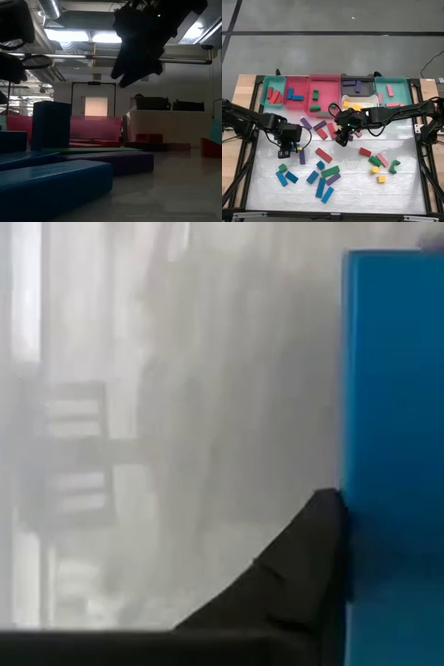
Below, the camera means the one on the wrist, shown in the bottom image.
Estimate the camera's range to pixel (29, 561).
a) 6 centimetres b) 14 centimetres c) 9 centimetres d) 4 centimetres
b)

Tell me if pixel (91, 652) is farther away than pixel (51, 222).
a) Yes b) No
b)

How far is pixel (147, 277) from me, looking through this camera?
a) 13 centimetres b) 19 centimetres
a)

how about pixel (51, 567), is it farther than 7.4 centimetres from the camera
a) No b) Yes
b)

